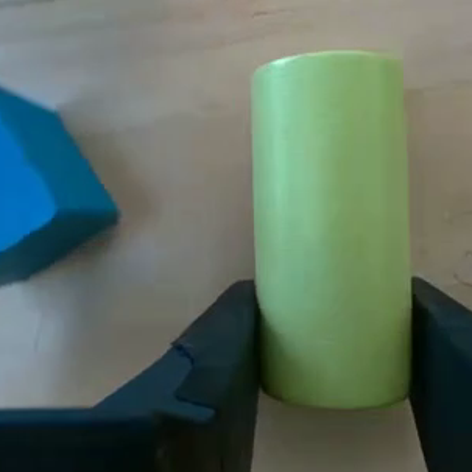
The longest measurement of the lime green cylinder at pixel (332, 229) is around 0.059 meters.
In reality, the lime green cylinder at pixel (332, 229) is 0.026 meters wide.
